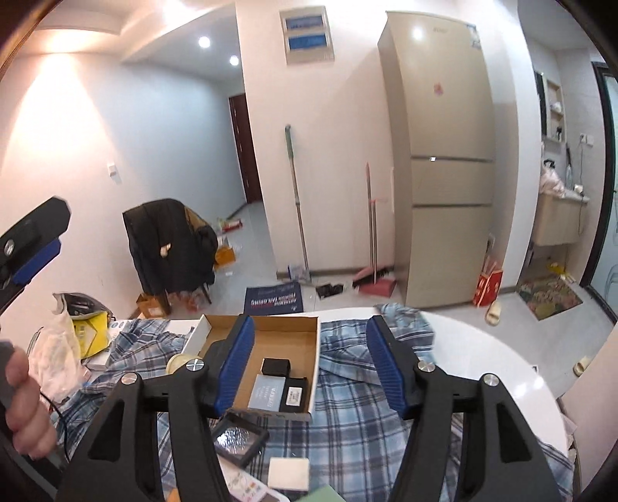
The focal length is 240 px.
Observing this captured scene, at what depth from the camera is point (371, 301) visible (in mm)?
1567

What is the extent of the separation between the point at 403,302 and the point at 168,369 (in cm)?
143.1

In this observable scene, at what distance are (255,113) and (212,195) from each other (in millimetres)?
2083

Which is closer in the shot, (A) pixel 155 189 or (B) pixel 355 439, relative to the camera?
(B) pixel 355 439

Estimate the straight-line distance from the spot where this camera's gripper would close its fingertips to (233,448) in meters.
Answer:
0.249

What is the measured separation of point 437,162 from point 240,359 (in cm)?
120.4

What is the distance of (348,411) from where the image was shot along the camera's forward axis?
0.285 m

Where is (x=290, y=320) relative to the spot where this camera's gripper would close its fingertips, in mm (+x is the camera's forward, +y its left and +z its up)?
(288, 33, -76)

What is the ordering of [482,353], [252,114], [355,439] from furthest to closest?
[252,114] → [482,353] → [355,439]

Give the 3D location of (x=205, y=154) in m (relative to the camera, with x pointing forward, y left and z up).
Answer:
(2.943, 1.466, 1.483)

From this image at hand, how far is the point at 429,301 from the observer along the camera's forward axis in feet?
4.491

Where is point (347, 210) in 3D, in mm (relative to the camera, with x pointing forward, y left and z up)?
(1634, -273, 332)

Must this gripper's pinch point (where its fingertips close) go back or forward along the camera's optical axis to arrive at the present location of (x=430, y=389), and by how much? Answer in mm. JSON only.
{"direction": "back", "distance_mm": 66}

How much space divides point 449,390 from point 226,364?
0.269 feet

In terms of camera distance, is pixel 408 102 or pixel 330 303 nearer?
pixel 408 102

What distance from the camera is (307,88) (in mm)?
1270

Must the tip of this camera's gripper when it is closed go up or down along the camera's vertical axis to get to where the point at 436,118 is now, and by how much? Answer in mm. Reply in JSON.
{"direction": "up", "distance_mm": 697}

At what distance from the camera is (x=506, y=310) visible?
1.195m

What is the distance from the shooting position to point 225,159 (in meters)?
3.544

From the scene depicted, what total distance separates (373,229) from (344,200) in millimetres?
313

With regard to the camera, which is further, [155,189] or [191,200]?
[191,200]

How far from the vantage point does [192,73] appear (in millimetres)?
2323

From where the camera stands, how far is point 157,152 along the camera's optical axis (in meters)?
1.970

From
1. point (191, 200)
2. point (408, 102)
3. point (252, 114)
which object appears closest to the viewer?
point (408, 102)

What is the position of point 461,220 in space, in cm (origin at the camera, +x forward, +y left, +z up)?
(108.2, -83.1, 20.2)

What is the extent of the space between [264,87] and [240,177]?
10.049 ft

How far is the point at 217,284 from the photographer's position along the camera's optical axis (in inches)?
79.17
